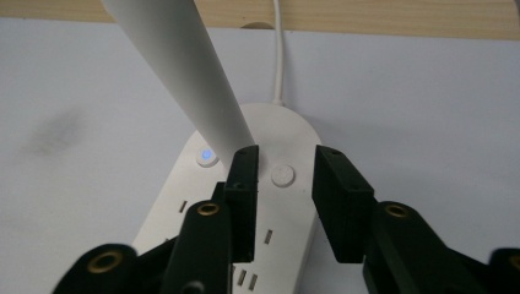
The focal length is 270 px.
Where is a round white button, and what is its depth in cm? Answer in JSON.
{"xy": [282, 175], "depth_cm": 15.8}
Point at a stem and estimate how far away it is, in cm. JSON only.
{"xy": [184, 67], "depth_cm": 8.4}
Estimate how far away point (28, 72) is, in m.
0.321
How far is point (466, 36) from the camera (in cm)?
22.0
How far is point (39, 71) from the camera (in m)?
0.318
